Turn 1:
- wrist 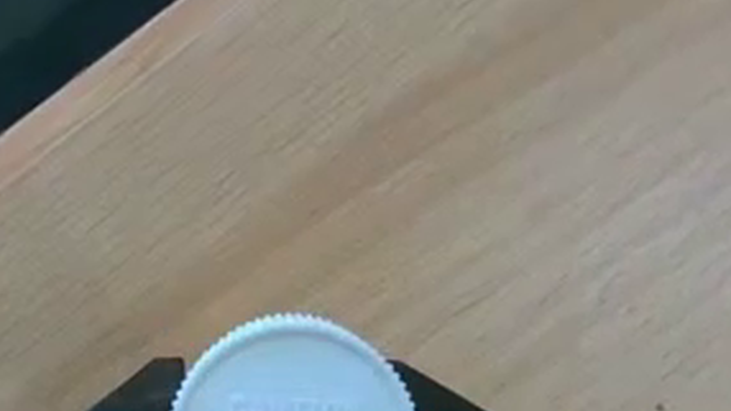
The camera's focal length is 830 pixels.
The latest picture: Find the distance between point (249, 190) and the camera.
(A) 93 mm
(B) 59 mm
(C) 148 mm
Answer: (C) 148 mm
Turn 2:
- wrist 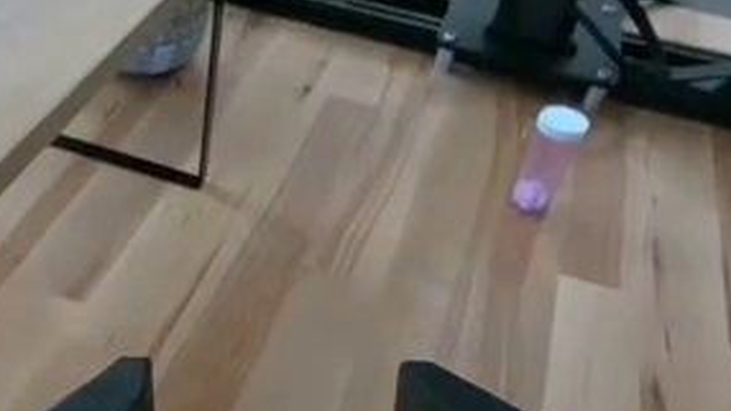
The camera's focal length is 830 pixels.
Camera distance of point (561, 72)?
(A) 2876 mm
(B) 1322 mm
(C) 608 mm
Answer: (C) 608 mm
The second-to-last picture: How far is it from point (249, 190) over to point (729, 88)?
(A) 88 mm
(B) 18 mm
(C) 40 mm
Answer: (A) 88 mm
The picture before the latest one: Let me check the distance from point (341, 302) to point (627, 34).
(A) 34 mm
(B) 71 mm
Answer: (B) 71 mm
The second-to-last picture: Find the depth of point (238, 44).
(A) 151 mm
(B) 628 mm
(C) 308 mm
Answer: (A) 151 mm
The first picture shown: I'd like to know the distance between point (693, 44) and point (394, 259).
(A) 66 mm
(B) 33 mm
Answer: (A) 66 mm
